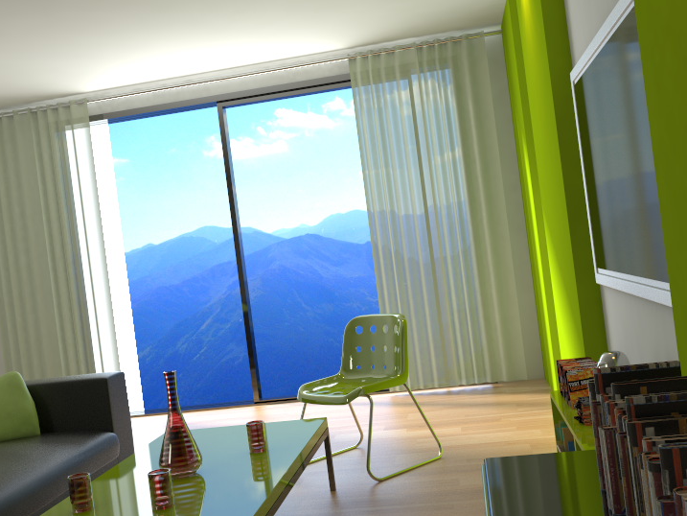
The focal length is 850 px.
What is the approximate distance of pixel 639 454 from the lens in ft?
4.19

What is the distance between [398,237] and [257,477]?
357 centimetres

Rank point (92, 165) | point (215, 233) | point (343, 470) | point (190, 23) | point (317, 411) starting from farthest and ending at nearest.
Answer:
point (215, 233), point (92, 165), point (317, 411), point (190, 23), point (343, 470)

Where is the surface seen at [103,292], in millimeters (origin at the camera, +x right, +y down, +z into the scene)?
(-1930, 273, 6736)

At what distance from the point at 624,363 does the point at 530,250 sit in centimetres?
347

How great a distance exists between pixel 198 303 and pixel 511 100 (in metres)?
7.56

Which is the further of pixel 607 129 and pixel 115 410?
pixel 115 410

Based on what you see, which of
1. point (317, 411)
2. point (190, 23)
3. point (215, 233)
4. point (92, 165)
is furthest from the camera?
point (215, 233)

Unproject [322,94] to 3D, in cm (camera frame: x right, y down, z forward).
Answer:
(-32, -247, 1284)

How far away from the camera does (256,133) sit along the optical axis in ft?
42.3

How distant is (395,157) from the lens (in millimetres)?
6386

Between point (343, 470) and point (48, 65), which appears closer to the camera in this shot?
point (343, 470)

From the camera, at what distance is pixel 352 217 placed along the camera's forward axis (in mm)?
12829

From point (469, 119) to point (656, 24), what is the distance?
4.41 m

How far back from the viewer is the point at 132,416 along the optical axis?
6.84m

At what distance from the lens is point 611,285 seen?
3.42m

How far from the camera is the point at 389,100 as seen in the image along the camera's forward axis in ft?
20.9

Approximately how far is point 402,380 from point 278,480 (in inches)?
58.5

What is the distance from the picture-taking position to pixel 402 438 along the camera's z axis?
496cm

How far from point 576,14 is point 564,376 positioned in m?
1.52

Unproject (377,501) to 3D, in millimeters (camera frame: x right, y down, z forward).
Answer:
(152, 1080, 3787)

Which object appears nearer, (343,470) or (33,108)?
(343,470)

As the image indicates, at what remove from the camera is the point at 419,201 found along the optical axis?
6.36 m
